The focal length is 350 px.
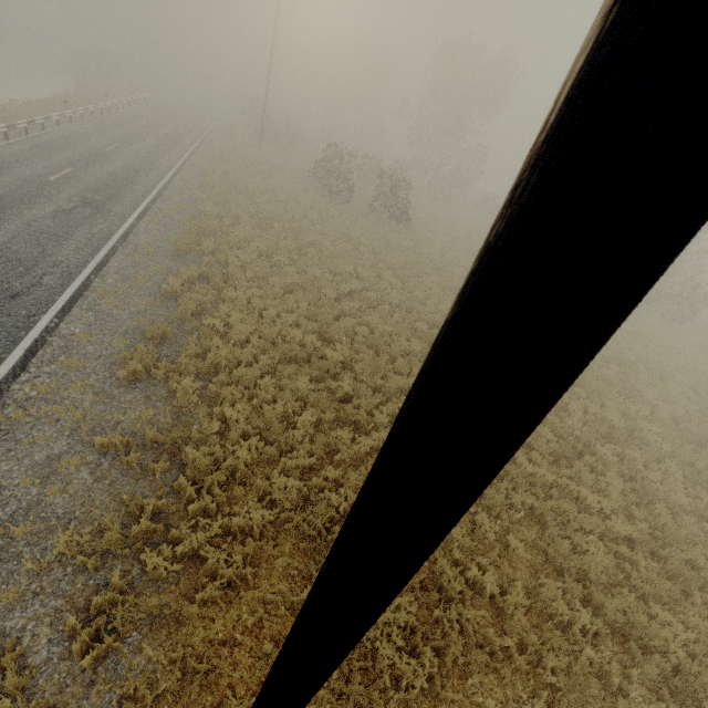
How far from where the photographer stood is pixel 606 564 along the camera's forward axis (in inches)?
278

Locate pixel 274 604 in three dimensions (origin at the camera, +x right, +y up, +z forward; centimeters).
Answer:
(-122, -388, 548)

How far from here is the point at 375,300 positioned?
14586 mm

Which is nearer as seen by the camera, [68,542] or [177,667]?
[177,667]

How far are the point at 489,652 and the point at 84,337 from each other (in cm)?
1059

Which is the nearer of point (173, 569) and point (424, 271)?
point (173, 569)

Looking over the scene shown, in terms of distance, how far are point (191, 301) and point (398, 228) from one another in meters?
17.8

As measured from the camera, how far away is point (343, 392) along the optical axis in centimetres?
939

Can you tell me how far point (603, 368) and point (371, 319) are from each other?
9.42 m

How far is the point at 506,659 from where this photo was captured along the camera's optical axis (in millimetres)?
5695

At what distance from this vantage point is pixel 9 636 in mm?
4344

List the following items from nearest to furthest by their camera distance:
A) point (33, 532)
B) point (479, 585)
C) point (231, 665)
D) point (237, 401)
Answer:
point (231, 665)
point (33, 532)
point (479, 585)
point (237, 401)

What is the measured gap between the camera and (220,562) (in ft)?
17.6

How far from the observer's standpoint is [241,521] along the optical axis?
609 centimetres

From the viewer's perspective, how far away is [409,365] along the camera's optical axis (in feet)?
38.6

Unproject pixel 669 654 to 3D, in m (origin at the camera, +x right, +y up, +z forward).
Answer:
(5.37, -5.10, 6.02)

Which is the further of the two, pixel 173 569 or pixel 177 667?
pixel 173 569

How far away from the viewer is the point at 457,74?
33.2m

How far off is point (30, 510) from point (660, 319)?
30.0 meters

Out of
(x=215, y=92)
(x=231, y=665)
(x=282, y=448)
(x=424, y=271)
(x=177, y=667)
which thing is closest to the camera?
(x=177, y=667)

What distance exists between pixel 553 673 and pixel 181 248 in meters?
15.2

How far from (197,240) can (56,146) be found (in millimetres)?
12092
